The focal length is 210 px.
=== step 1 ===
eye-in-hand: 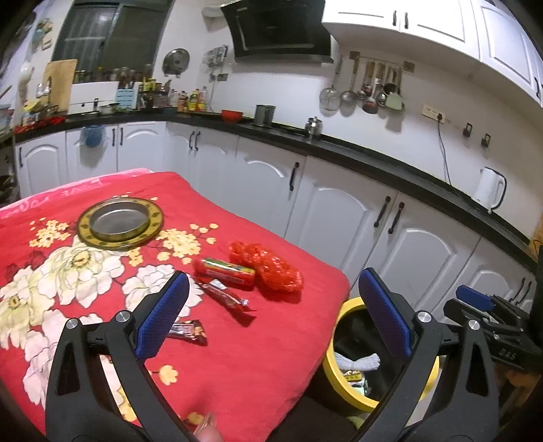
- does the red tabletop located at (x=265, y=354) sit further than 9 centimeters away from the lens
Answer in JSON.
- {"result": true}
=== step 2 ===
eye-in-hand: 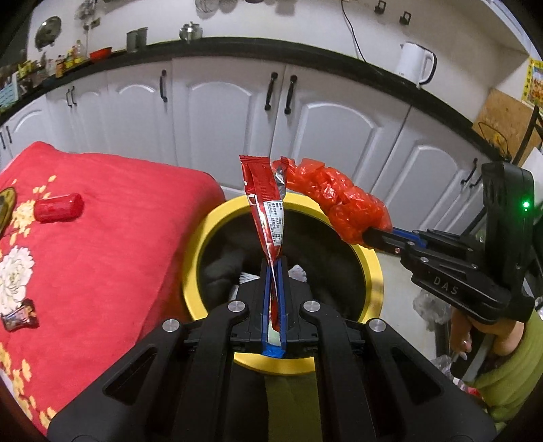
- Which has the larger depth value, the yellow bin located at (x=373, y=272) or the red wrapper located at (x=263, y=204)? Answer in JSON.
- {"result": "yellow bin"}
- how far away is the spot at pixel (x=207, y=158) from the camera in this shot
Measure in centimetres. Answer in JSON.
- {"result_cm": 76.5}
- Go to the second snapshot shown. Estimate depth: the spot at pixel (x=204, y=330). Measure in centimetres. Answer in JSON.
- {"result_cm": 6.3}
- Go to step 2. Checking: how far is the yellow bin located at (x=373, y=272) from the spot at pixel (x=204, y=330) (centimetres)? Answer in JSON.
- {"result_cm": 26.3}
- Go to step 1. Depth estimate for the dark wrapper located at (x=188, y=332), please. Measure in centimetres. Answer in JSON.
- {"result_cm": 20.1}
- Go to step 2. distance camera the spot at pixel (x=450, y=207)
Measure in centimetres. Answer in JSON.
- {"result_cm": 64.5}
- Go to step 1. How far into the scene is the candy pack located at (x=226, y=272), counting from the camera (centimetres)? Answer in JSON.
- {"result_cm": 28.9}
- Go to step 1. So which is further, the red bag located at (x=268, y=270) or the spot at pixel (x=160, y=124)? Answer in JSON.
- {"result": "spot at pixel (x=160, y=124)"}
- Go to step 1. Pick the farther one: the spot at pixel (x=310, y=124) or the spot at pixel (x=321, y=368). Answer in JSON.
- {"result": "spot at pixel (x=310, y=124)"}
